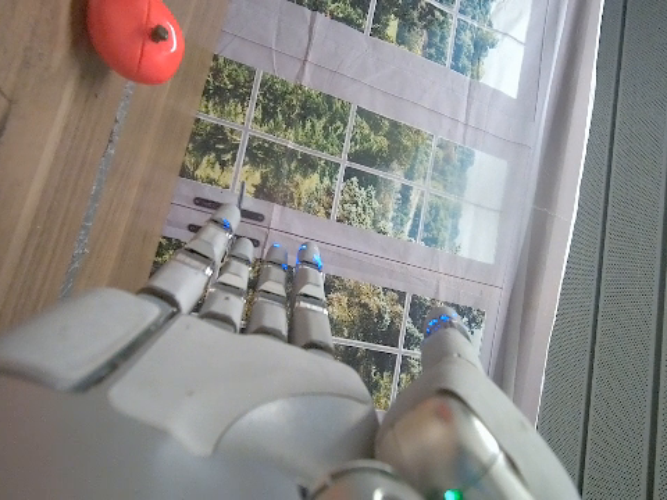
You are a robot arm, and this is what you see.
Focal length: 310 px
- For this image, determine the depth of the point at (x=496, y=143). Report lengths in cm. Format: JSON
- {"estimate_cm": 69.8}
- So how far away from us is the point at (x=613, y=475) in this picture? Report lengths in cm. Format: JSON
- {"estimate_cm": 106.3}
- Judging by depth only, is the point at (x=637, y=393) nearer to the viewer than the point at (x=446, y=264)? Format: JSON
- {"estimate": false}
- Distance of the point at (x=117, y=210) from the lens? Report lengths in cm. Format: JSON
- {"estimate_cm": 32.8}
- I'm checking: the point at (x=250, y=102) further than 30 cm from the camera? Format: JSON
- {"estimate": true}
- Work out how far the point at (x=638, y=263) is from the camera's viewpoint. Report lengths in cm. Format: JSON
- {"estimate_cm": 109.0}
